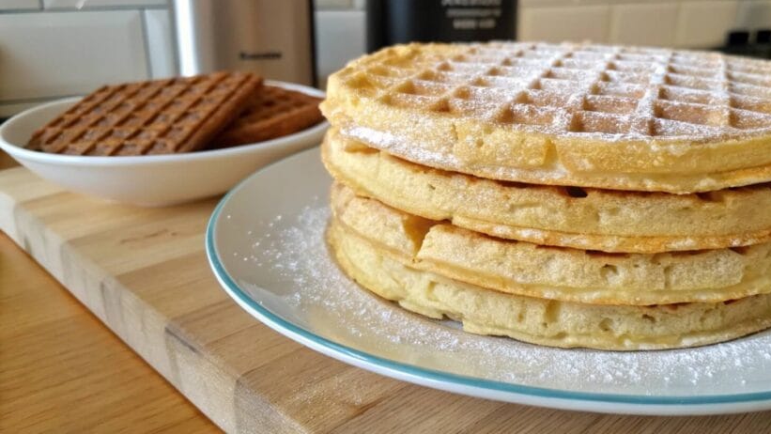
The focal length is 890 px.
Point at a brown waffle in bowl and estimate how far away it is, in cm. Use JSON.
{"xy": [148, 116], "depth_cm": 43.6}
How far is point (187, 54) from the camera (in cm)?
51.4
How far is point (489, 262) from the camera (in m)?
0.322
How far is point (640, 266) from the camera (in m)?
0.316
